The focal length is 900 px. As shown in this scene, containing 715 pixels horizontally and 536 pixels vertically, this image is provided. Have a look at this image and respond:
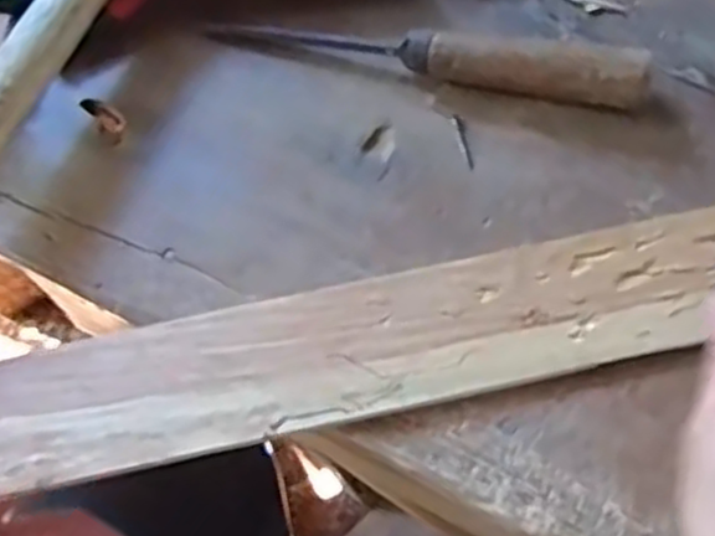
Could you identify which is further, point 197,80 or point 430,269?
point 197,80

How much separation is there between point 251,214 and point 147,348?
8.1 cm

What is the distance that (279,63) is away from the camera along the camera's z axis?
1.594ft

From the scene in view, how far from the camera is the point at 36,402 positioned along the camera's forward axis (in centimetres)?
41.8

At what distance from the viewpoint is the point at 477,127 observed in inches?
17.64

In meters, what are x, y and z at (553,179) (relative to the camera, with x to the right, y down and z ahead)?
(0.097, -0.044, 0.433)

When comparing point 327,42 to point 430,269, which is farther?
point 327,42

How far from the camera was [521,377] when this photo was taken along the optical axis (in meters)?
0.394

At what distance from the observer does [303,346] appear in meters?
0.411

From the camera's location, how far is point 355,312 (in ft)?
1.356

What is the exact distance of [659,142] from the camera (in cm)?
43.1

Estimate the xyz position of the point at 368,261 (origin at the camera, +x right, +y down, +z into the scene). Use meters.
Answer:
(0.007, -0.003, 0.426)

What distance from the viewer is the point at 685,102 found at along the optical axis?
44.0cm

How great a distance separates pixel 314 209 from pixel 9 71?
6.16 inches

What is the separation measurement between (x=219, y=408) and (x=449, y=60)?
0.200 m

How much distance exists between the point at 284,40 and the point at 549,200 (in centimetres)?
16.7

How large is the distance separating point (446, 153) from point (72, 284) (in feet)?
0.623

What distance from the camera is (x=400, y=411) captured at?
15.64 inches

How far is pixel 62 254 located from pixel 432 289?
17.9cm

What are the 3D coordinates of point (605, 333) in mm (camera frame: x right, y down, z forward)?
(112, 29, 393)
